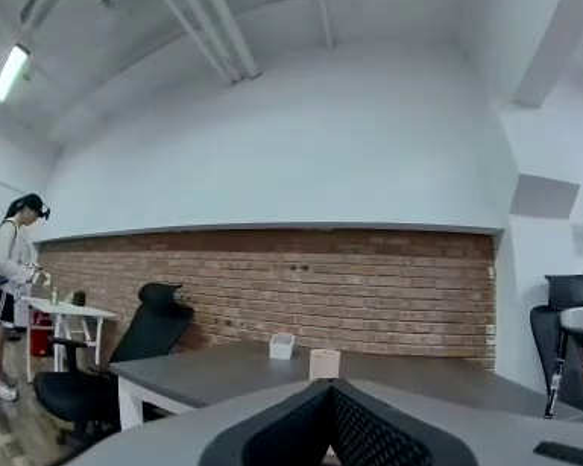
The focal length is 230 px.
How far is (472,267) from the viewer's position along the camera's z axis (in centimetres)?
100.5

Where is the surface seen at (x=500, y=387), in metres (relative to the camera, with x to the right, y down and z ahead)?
(0.611, 0.451, 0.413)

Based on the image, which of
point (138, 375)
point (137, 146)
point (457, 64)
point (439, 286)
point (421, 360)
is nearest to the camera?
point (138, 375)

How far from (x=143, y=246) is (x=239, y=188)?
1.04m

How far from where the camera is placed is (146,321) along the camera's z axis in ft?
4.39

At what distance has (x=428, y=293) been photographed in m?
1.04

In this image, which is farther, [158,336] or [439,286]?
[158,336]

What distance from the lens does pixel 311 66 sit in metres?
1.71

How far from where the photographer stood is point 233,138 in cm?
165.1

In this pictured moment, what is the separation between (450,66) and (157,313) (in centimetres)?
276.2

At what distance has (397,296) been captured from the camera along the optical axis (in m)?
1.09

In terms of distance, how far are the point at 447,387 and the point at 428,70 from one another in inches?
78.58

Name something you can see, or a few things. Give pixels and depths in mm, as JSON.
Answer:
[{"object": "pen holder", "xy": [324, 365], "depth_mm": 570}]

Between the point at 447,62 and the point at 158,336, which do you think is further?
the point at 447,62

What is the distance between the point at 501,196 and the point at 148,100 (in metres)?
3.46

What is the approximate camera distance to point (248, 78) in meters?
1.89

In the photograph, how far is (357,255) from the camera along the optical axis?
1236mm

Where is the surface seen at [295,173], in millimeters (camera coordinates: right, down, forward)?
(19, -356, 1374)
